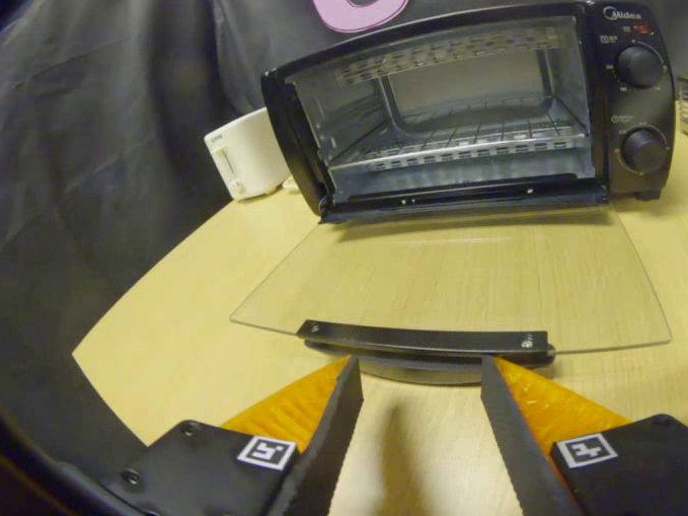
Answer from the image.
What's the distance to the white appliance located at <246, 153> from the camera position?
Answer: 21.8 inches
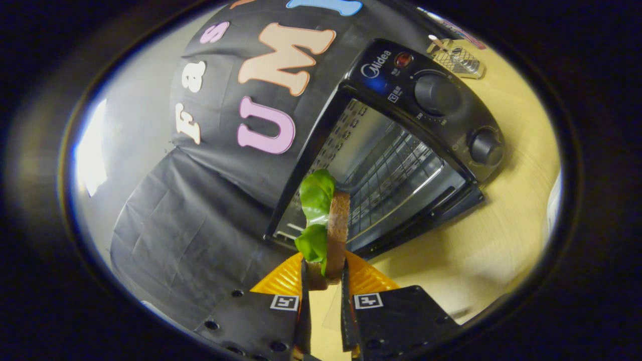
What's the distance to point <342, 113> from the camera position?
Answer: 4.7 inches
